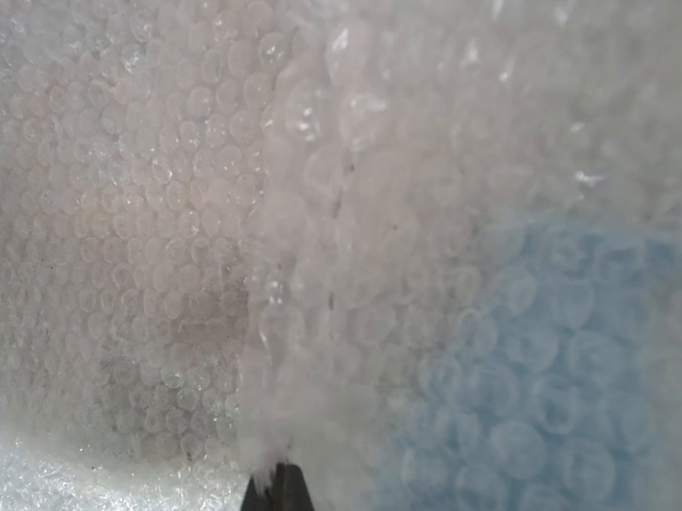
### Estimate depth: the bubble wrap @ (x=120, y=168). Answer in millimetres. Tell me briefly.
149 mm, roughly.

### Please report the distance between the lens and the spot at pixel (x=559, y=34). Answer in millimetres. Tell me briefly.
Maybe 115 mm.

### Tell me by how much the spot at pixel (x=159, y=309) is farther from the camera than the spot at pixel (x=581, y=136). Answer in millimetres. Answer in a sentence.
It's 37 mm deeper.

